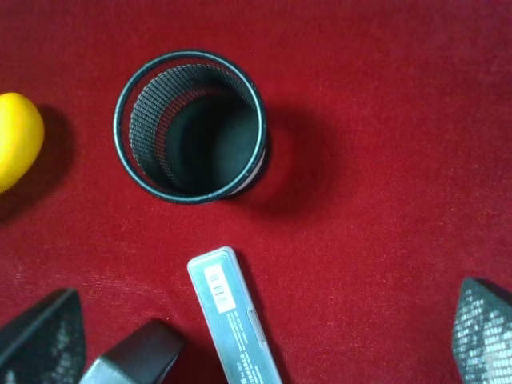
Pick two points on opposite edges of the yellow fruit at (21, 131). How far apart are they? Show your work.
True size ≈ 5.8 cm
Edge pixels: (21, 95), (21, 175)
Size in the image = 175 - 95 = 80 px
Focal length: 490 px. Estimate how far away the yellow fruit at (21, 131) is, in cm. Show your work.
Depth = focal length * true size / size in the image = 490 * 5.8 / 80 = 35.5 cm
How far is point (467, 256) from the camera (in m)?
0.358
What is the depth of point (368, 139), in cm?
36.7
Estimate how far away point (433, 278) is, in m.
0.359
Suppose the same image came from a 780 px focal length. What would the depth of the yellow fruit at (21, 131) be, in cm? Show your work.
Depth = focal length * true size / size in the image = 780 * 5.8 / 80 = 56.5 cm
